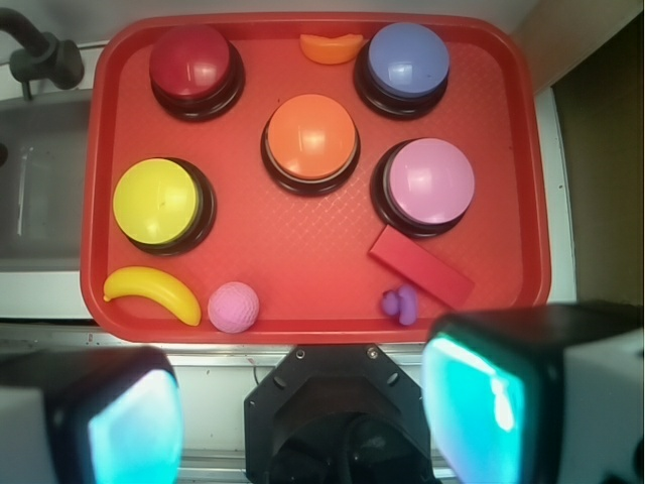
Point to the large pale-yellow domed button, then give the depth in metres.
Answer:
(155, 201), 0.259 metres

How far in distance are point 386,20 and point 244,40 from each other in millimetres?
138

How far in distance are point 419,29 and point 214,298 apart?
0.961 feet

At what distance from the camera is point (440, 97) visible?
297 millimetres

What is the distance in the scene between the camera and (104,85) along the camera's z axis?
0.297 metres

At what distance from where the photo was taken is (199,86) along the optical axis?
27.3 centimetres

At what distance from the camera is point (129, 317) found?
0.283 m

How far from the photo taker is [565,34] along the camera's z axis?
0.254 metres

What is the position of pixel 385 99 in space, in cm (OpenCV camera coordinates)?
(6.9, -12.9, 28.8)

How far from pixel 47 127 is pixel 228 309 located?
26.1 cm

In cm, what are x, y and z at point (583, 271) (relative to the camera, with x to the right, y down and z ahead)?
(25.5, 2.3, 28.8)

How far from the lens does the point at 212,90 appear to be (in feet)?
0.908

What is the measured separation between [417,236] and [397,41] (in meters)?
0.170

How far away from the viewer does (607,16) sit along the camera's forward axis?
0.209 metres

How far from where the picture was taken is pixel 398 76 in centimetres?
27.7
